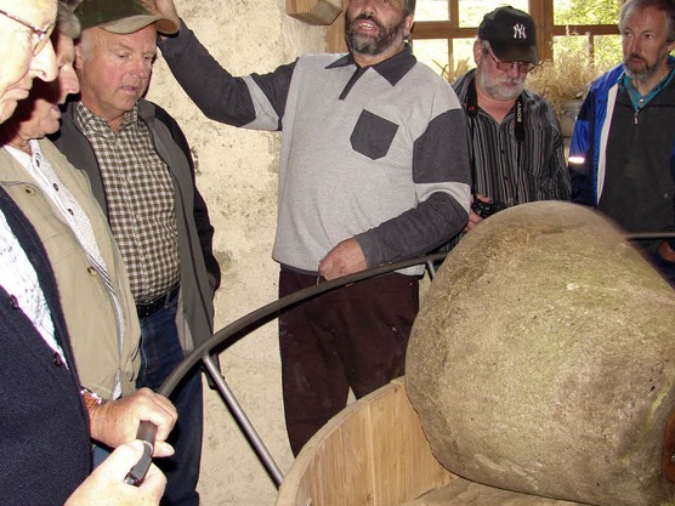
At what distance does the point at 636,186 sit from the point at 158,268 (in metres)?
1.95

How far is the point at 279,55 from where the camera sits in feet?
8.42

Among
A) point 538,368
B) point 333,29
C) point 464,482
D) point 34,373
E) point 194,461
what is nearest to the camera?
point 34,373

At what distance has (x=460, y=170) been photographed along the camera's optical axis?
2.41m

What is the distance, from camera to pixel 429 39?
5.92 metres

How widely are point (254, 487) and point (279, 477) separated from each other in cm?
122

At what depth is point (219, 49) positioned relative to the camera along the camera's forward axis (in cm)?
255

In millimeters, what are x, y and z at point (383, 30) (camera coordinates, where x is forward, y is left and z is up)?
(2491, -152, 742)

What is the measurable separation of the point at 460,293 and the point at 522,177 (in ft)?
4.19

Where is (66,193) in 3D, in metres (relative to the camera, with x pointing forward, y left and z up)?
(1.66, 0.60, 0.13)

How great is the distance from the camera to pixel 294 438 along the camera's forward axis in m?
2.64

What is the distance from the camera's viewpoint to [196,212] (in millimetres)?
2476

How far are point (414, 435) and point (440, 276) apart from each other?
1.56 ft

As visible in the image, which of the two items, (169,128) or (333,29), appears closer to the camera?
(169,128)

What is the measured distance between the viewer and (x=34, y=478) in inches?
39.4

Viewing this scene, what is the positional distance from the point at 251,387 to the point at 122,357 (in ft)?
3.74

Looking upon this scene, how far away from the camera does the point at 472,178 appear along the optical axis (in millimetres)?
2924

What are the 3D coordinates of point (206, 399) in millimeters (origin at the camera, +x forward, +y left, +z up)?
(2749, 477, -537)

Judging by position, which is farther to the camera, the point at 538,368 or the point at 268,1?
the point at 268,1

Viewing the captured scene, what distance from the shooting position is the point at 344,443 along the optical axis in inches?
71.7

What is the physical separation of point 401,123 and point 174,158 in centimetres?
72

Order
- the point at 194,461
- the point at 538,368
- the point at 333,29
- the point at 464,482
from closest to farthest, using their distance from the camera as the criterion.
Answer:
the point at 538,368
the point at 464,482
the point at 194,461
the point at 333,29

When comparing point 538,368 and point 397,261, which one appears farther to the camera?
point 397,261
